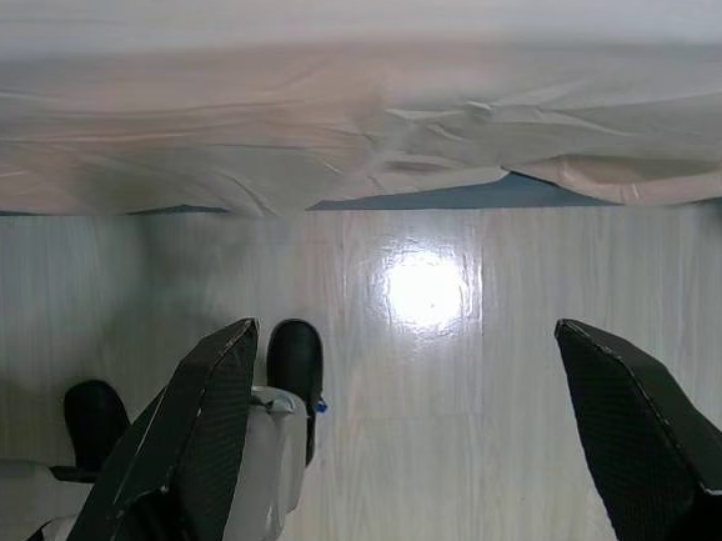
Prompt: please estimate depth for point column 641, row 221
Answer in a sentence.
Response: In this image, the depth of point column 641, row 221 is roughly 70 cm.

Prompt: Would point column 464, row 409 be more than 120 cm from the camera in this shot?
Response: Nope.

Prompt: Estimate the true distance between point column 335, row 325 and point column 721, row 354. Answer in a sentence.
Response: The direct distance between point column 335, row 325 and point column 721, row 354 works out to 54 cm.

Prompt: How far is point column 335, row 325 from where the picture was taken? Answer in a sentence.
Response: The camera sees point column 335, row 325 at a depth of 65 cm.

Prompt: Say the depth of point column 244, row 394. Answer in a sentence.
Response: The photo places point column 244, row 394 at a depth of 10 cm.

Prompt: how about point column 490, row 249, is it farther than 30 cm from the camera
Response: Yep.

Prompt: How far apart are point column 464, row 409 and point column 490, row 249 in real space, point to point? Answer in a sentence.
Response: Between point column 464, row 409 and point column 490, row 249, the distance is 21 cm.

